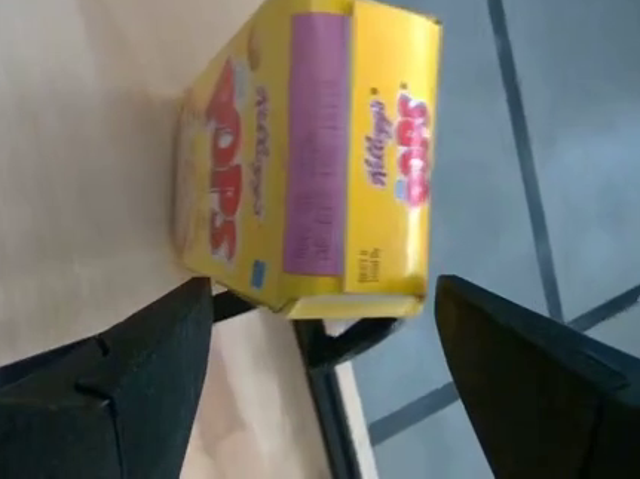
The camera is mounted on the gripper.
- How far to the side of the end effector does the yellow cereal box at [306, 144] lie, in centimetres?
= left: 0.6
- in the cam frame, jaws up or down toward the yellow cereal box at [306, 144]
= up
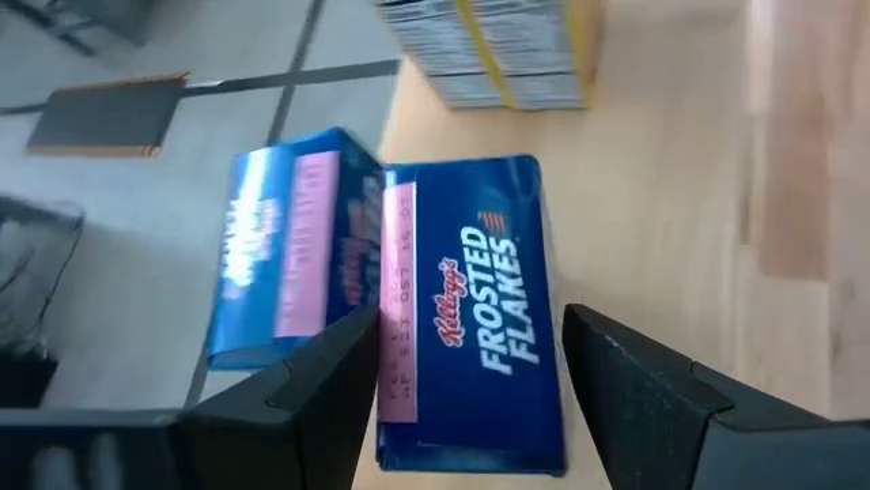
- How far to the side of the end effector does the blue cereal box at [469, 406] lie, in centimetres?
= left: 0.3
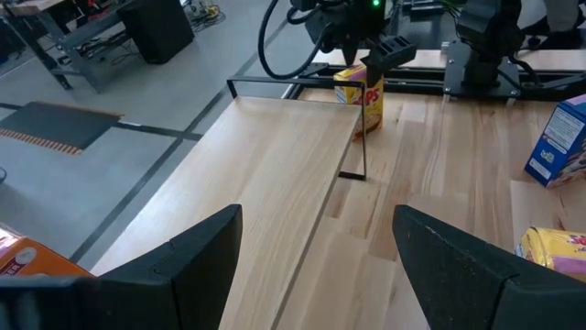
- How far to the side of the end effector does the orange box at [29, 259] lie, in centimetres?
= left: 16.6
